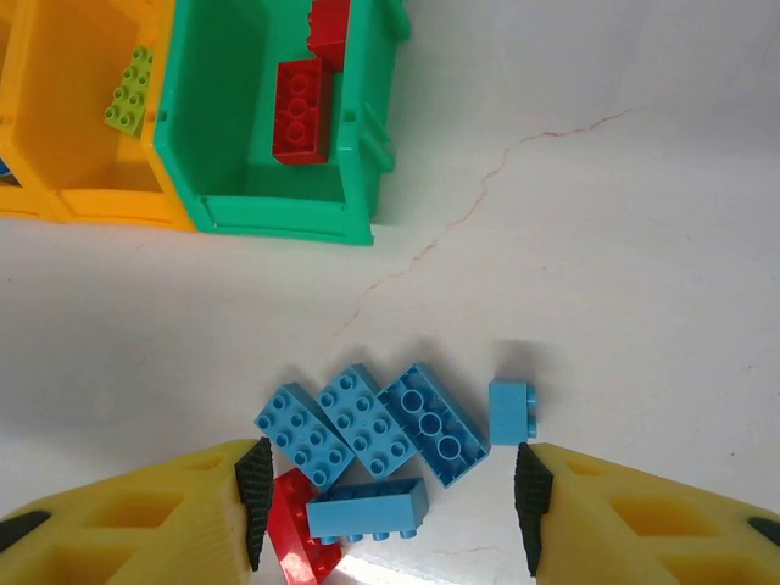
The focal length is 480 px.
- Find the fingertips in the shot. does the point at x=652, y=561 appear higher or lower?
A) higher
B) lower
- B
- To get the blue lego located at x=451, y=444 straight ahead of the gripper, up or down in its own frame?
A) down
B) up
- A
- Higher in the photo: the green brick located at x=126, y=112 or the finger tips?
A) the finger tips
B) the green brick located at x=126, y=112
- B
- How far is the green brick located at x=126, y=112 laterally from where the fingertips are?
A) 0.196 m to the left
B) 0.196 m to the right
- A
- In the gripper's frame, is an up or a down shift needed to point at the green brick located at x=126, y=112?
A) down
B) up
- B
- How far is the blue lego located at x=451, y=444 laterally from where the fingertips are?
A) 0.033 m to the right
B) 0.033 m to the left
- A
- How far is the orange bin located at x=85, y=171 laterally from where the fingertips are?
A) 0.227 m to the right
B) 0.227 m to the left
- B
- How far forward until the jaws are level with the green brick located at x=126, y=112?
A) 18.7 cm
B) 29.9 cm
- B
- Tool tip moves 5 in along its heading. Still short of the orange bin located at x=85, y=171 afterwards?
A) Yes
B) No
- A
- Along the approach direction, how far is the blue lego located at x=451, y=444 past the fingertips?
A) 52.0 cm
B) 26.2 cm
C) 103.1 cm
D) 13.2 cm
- D
